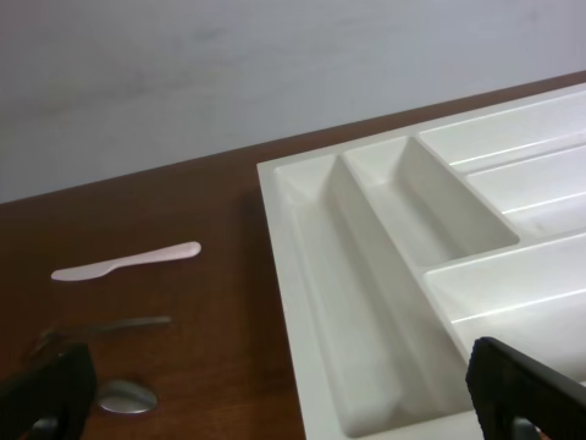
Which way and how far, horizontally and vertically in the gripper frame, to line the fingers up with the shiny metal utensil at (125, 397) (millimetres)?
left: 113; down: 165
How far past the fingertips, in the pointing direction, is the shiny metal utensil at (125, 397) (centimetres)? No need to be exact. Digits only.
13
